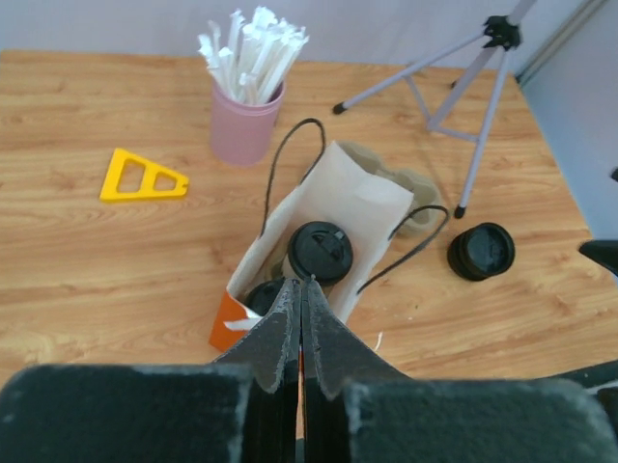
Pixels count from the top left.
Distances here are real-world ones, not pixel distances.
Pixel <110, 119> from pixel <58, 334>, distance?
Answer: 14.5 in
Give the depth of pixel <98, 161> relative to the camera.
Answer: 26.5 in
is pixel <58, 334> further away than 50 in from cam
Answer: no
